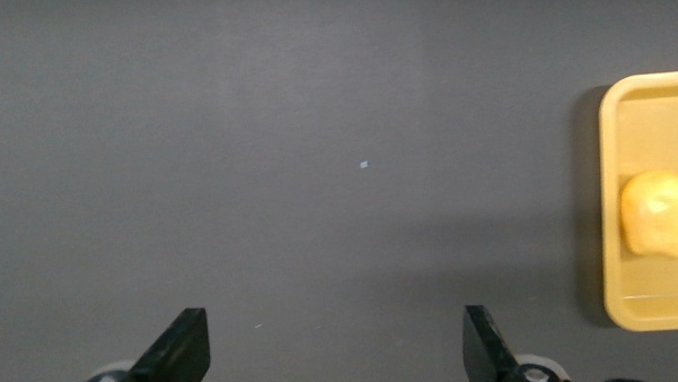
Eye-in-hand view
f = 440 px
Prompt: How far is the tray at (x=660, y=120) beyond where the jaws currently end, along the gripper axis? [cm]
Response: approx. 29.7 centimetres

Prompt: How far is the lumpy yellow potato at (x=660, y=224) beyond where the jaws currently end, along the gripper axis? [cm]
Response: approx. 25.2 centimetres

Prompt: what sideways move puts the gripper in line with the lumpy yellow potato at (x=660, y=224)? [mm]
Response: right 294 millimetres

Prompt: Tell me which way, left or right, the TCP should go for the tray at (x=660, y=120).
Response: right

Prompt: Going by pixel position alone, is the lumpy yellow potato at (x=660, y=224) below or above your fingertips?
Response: above

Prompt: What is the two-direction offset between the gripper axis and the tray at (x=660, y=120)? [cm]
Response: right 31.9 centimetres, up 8.8 centimetres

